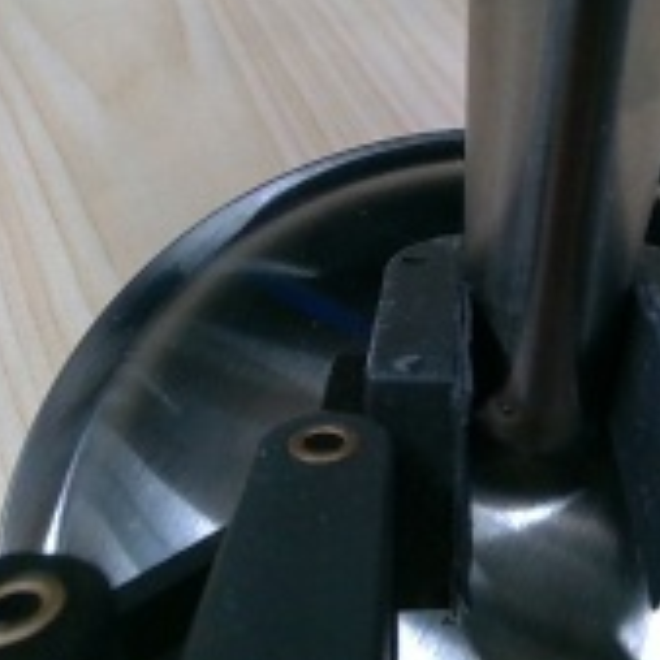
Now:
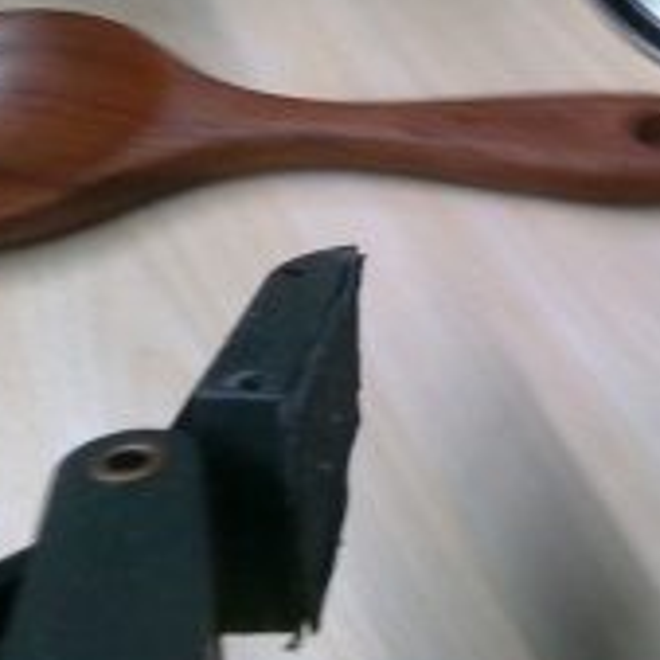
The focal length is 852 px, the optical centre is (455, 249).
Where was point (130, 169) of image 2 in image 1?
out of view
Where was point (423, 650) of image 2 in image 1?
out of view
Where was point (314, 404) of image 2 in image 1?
on the gripper
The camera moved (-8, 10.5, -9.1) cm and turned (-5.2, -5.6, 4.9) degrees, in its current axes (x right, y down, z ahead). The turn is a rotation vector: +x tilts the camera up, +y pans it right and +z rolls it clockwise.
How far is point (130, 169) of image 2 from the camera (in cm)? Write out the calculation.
Same point in image 1: out of view, so can't triangulate
Depth by eye ≈ 18.3 cm
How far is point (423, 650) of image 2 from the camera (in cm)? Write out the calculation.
Same point in image 1: out of view, so can't triangulate
Depth by eye ≈ 12.8 cm
